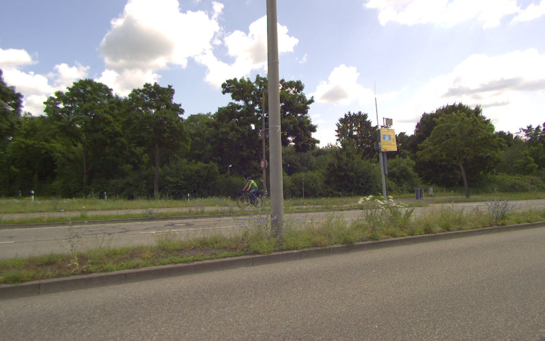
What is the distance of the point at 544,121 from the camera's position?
161 feet

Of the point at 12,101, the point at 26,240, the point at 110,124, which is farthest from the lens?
the point at 110,124

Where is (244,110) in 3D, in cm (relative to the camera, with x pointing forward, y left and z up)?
(3149, 266, 554)

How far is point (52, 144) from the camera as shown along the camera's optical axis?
44246 mm

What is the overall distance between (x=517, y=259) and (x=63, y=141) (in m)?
47.7

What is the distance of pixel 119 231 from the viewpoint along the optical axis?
9248 mm

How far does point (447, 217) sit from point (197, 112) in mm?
48573

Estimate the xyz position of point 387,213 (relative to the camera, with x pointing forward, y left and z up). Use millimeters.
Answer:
(9062, -3139, -1134)

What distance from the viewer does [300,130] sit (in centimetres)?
2943

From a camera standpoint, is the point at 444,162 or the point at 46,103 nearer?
the point at 46,103

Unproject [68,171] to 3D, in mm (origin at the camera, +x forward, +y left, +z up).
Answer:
(42346, 26624, -73)

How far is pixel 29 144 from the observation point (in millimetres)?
45722

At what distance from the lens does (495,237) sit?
856 centimetres

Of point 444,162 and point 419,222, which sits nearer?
point 419,222

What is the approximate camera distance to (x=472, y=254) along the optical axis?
6483mm

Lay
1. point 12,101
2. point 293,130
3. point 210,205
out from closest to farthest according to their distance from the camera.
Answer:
point 210,205 → point 293,130 → point 12,101

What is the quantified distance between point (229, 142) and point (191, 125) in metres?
22.6

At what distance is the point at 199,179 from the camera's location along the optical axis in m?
33.7

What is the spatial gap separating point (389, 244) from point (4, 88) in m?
35.5

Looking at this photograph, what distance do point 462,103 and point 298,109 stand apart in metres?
30.4

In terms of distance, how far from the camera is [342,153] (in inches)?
1371

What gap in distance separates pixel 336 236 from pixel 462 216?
535 cm

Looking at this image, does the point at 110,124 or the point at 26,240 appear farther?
the point at 110,124
